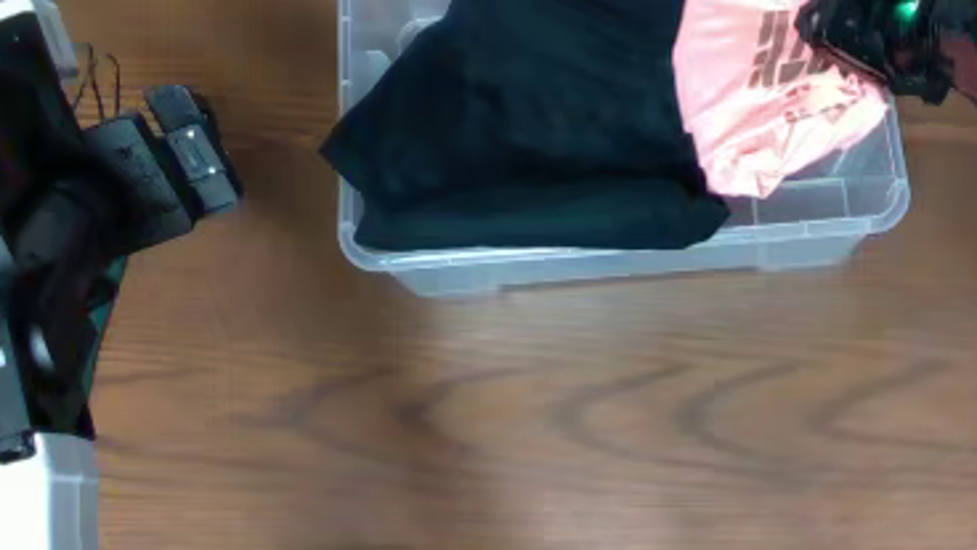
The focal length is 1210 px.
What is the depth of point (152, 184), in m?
0.584
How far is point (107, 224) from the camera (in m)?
0.559
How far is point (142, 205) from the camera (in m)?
0.588
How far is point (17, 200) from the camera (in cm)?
52.3
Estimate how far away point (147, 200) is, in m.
0.587
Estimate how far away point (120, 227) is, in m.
0.578
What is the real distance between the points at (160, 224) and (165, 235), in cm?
0.6
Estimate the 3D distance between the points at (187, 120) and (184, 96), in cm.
1.2
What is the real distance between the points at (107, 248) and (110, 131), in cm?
5.6
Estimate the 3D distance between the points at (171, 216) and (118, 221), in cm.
2.6
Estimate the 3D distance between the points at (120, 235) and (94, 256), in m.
0.045
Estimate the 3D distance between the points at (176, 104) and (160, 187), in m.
0.042
